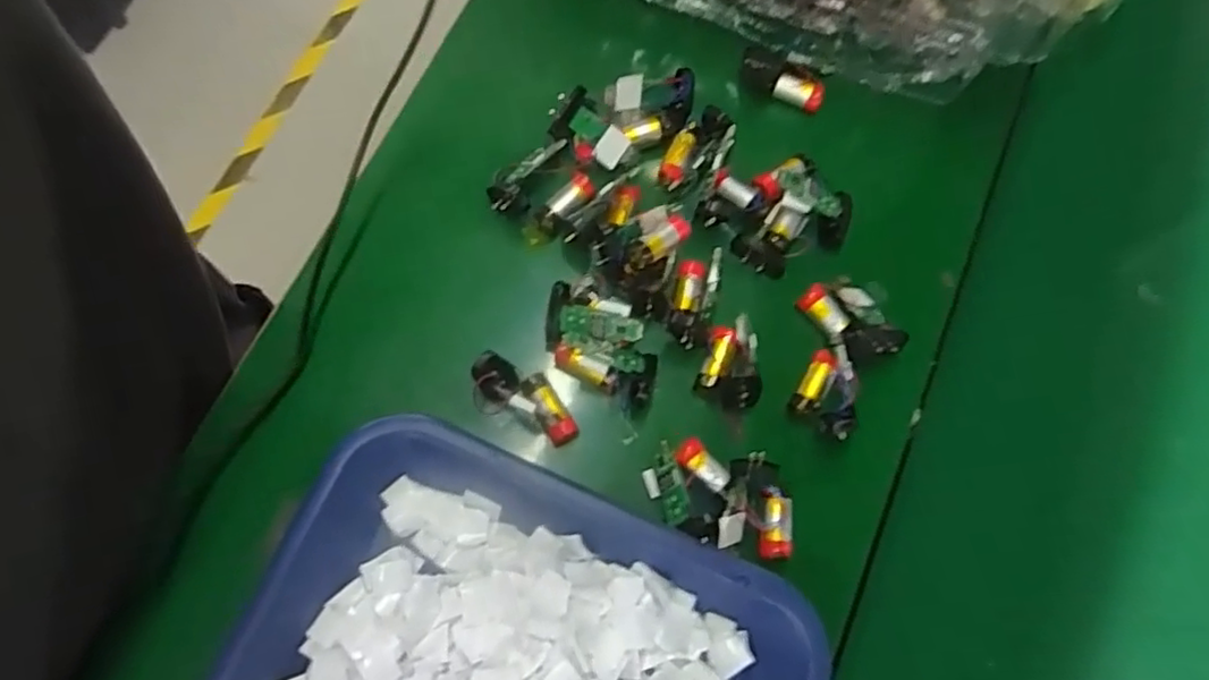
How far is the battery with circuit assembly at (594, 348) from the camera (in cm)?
38.5
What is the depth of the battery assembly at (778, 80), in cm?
44.1
